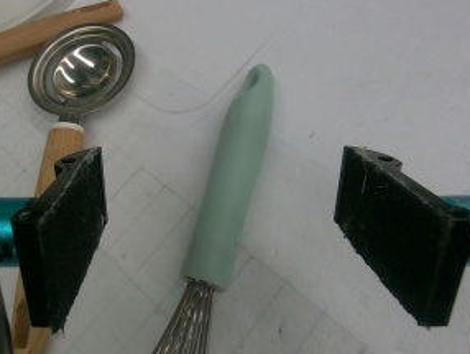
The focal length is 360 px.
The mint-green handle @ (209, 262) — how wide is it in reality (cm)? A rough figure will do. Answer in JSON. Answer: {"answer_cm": 2}
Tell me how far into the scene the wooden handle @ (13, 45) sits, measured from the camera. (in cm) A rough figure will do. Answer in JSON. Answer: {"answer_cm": 24}
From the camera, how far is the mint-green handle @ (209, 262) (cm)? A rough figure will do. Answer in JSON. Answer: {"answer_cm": 15}
